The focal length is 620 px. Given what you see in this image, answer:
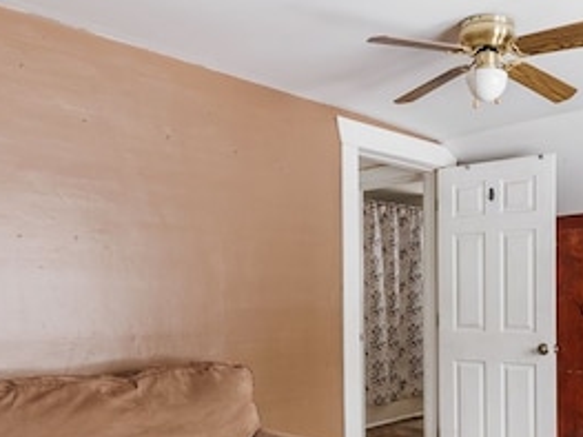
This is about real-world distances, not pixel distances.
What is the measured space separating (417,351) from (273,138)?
3.22m

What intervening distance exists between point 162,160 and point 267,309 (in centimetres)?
88

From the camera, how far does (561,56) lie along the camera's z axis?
2.82 meters

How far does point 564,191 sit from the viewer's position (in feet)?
13.7

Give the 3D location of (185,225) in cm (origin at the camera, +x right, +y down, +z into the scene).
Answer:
(-46, 5, 301)

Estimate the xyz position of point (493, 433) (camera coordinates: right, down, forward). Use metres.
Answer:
(1.28, 1.36, 3.64)

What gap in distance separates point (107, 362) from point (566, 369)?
3.17 metres

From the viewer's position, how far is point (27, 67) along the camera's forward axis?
2.67 metres

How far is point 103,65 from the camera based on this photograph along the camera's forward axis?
9.39 feet

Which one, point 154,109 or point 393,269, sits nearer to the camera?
point 154,109

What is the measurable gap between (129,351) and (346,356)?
4.12 ft

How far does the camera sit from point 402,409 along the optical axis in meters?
5.71

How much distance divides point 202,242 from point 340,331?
38.2 inches

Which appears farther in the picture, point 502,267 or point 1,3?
point 502,267

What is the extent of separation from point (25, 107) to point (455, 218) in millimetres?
2546

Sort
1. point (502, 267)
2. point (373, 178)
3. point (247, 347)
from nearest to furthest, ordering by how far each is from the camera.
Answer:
point (247, 347)
point (502, 267)
point (373, 178)

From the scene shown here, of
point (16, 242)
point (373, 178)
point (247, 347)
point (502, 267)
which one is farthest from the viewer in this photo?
point (373, 178)

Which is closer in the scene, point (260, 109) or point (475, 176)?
point (260, 109)

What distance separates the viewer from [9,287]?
251 cm

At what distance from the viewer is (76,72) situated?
279 cm

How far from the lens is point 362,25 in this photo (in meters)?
2.65

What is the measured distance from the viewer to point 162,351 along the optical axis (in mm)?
2859

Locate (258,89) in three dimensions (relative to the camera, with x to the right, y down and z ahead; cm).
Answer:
(-14, -64, 337)
